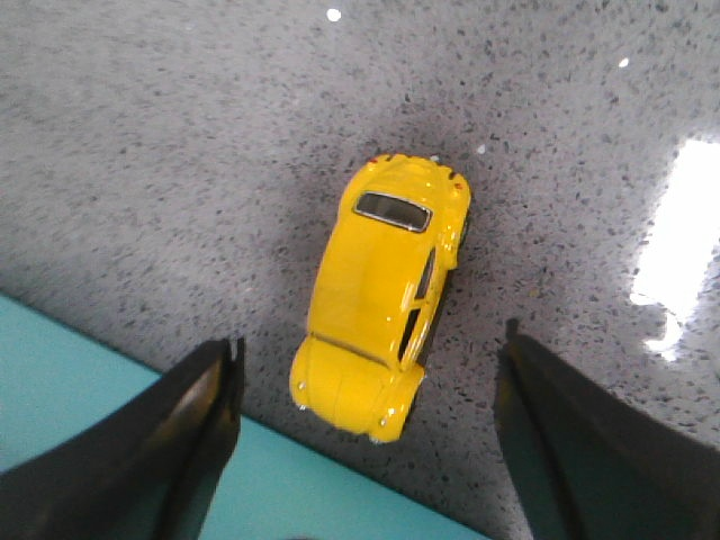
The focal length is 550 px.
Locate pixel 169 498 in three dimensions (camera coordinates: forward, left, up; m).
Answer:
(0.082, 0.028, -0.037)

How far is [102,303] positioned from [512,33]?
21.7 cm

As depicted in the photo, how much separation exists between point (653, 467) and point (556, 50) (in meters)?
0.166

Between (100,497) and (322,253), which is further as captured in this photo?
(322,253)

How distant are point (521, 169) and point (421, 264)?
0.056 meters

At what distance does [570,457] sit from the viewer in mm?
83

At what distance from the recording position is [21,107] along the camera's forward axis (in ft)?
0.920

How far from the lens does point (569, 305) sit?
0.653 feet

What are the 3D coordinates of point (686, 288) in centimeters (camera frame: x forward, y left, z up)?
(18.7, -10.9, -1.5)

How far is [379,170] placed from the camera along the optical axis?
0.203 m

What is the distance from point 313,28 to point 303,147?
0.159 feet

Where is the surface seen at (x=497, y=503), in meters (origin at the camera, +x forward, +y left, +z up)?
(0.210, -0.052, -0.097)

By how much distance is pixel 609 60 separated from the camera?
0.192 meters

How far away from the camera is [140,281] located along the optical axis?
0.259 m

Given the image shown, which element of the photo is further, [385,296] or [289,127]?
[289,127]

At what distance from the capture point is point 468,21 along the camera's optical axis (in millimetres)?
207

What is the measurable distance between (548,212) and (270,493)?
0.162 metres

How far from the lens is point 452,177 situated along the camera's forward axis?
20.1cm

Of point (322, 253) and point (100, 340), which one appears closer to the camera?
point (322, 253)

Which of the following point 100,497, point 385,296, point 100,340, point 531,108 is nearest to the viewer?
point 100,497

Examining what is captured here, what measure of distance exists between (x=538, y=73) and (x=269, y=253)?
5.03 inches

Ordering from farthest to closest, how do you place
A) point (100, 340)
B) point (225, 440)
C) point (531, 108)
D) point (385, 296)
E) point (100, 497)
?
1. point (100, 340)
2. point (531, 108)
3. point (385, 296)
4. point (225, 440)
5. point (100, 497)

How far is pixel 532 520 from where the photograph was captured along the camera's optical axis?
97 millimetres
